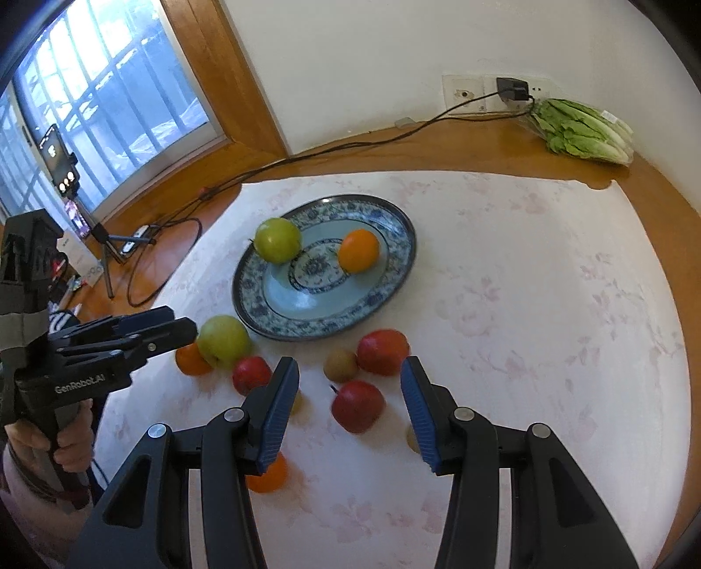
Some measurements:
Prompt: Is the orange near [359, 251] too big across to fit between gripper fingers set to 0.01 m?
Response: yep

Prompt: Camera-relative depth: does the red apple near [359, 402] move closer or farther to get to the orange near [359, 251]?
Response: farther

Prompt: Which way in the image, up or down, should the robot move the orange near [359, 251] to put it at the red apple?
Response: down

